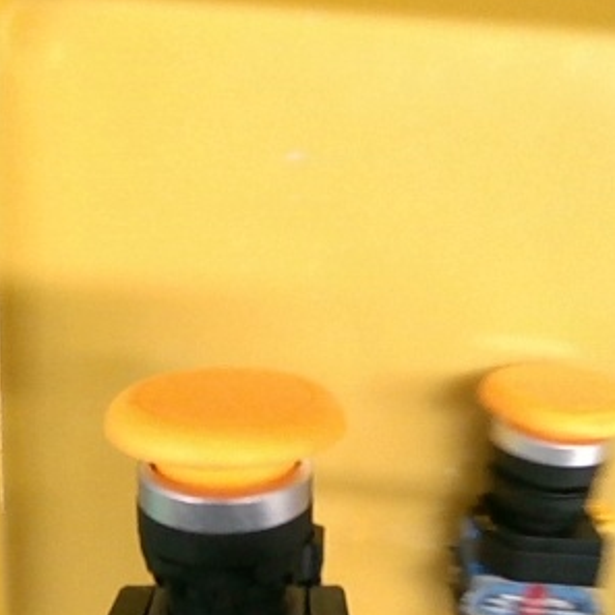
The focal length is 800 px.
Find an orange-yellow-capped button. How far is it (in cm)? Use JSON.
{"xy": [226, 431], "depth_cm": 12.7}
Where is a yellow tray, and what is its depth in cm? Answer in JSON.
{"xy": [382, 139], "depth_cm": 21.3}
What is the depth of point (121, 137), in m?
0.22
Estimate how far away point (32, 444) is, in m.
0.24
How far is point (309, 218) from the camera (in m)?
0.22
